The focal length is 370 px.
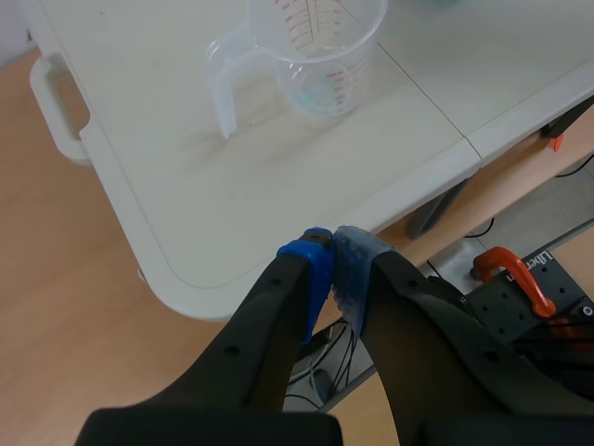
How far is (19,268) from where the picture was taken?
0.555m

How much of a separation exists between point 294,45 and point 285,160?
103mm

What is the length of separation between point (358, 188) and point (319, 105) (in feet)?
0.247

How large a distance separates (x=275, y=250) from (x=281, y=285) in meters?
0.194

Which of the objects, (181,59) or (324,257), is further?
(181,59)

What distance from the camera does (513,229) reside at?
4.113 feet

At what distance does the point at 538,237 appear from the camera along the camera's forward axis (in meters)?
1.241

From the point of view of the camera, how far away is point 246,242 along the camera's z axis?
28.9cm

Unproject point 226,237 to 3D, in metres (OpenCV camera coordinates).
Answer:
(-0.059, 0.006, 0.292)

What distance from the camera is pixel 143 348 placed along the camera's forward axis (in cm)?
50.7

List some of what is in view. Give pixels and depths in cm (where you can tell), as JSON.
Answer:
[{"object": "orange clamp handle", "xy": [514, 274], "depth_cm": 44.4}, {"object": "empty beaker", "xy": [311, 51]}]

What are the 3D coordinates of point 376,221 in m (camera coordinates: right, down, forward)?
(0.059, -0.007, 0.283)

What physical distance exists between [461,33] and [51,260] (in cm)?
61.6

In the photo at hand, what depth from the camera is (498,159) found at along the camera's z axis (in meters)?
0.513

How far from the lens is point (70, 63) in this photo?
362mm

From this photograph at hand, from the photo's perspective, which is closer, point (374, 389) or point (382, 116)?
point (382, 116)

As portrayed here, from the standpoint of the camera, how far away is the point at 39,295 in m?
0.540

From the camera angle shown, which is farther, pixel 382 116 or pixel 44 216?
pixel 44 216
